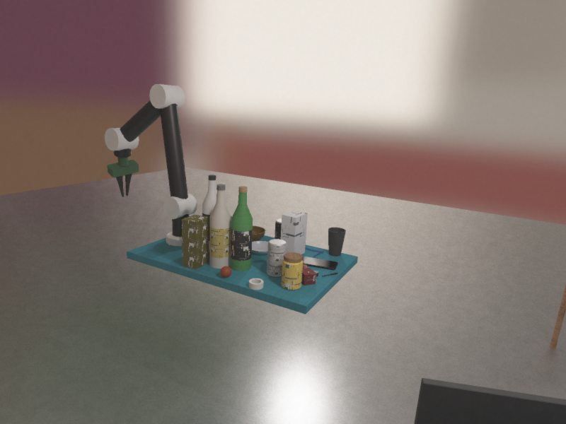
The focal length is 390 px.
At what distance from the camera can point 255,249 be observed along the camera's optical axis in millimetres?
1627

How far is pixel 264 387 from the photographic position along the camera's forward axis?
5.699 ft

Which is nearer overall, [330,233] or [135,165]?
[330,233]

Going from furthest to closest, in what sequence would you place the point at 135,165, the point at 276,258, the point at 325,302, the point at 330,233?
the point at 325,302, the point at 135,165, the point at 330,233, the point at 276,258

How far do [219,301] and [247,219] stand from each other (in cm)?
125.2

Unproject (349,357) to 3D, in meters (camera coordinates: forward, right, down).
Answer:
(1.978, 0.333, 0.735)

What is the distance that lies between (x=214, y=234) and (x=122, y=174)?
0.606 m

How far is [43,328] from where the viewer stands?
2.087 m

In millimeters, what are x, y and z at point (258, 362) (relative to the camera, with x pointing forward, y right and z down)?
(1907, -118, 729)

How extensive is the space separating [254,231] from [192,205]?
0.311 m

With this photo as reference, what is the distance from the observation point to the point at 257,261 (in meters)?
1.507

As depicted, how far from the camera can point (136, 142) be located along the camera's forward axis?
5.470 ft

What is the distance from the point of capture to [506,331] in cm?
230.3

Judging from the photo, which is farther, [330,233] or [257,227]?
[257,227]

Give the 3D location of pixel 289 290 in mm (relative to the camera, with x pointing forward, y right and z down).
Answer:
(1285, 22, 255)

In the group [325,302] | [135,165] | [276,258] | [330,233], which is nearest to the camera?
[276,258]

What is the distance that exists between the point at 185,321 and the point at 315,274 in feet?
3.873

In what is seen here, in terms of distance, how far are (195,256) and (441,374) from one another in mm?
1340

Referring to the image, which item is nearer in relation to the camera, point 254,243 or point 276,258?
point 276,258

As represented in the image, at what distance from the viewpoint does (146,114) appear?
155.8 centimetres

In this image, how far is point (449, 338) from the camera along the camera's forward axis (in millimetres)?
2197

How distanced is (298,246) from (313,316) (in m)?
0.930

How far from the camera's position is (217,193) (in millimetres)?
1383
